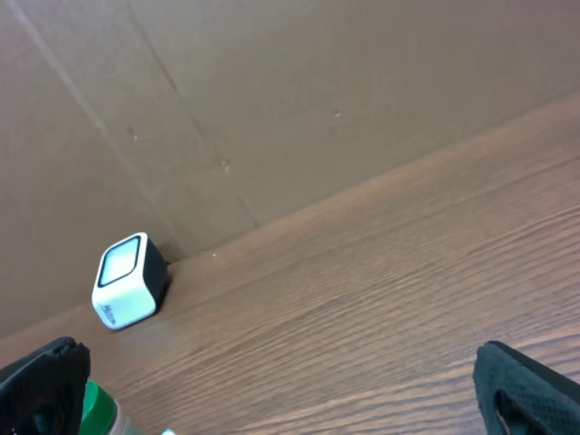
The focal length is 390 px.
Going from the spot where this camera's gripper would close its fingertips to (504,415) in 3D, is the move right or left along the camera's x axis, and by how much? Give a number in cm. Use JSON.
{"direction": "right", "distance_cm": 4.7}

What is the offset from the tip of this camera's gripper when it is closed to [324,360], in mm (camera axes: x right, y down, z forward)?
(31, 92, 251)

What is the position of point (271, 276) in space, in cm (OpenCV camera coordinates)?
(-2.4, 7.7, 51.4)

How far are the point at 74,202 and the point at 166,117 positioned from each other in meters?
0.236

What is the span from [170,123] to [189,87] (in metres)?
0.064

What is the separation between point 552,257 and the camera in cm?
32.4

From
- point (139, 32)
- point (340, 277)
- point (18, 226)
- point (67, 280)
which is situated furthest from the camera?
point (67, 280)

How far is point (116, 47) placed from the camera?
55.2 cm

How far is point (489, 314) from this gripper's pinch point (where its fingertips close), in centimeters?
26.7

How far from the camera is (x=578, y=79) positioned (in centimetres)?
53.9

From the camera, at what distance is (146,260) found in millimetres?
592

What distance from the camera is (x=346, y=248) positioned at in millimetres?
485

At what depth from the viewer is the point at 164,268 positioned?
2.152ft

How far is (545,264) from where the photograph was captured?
32.2cm

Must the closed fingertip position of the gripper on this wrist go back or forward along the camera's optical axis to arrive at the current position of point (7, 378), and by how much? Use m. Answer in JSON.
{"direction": "back", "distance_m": 0.026}

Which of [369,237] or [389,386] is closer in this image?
[389,386]

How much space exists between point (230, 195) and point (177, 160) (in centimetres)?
10.1

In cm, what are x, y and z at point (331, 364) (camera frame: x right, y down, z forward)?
(3.6, 12.7, 33.9)

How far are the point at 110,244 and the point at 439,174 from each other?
0.569 metres

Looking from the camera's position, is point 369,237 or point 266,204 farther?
point 266,204

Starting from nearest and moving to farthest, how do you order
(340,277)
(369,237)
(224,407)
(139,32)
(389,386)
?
(389,386)
(224,407)
(340,277)
(369,237)
(139,32)

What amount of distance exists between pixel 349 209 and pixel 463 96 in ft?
0.755

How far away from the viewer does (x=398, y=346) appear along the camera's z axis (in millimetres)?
322

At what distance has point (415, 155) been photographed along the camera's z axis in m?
0.602

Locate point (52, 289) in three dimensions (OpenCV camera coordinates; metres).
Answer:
(-0.469, 0.142, 0.767)

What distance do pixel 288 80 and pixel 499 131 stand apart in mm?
309

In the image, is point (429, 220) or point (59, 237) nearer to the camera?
point (429, 220)
